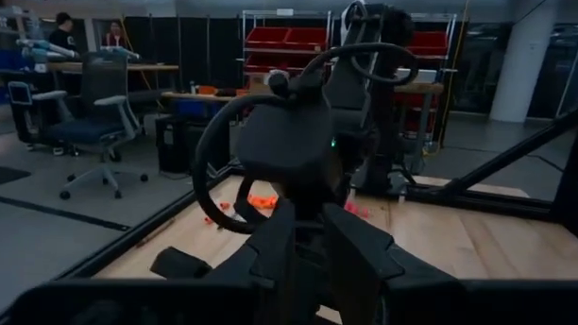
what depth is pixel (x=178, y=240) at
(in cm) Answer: 50 cm
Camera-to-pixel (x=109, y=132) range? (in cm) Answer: 247 cm
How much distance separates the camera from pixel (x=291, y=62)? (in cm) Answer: 372 cm
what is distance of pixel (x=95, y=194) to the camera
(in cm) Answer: 257 cm
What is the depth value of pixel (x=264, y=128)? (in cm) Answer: 20 cm
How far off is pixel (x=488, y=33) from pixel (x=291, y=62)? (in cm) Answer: 349 cm
